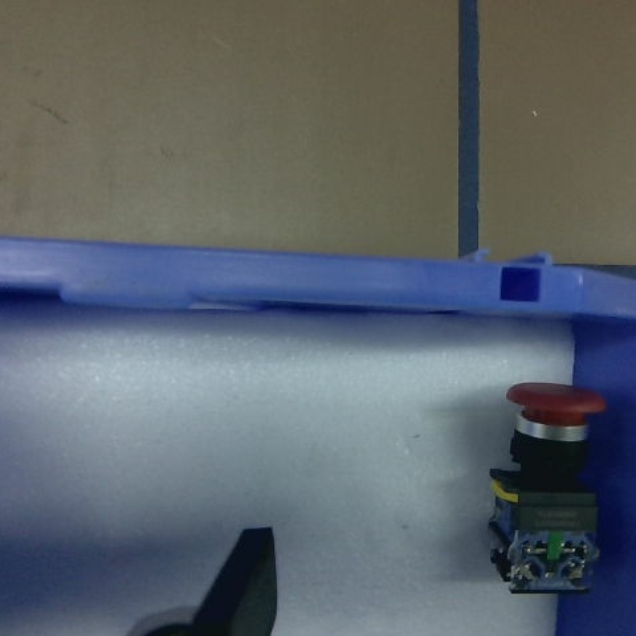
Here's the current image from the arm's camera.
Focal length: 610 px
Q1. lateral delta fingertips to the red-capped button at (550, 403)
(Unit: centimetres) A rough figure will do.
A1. Right by 4cm.

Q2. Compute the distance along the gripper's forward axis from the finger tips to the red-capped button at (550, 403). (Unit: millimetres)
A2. Approximately 75mm.

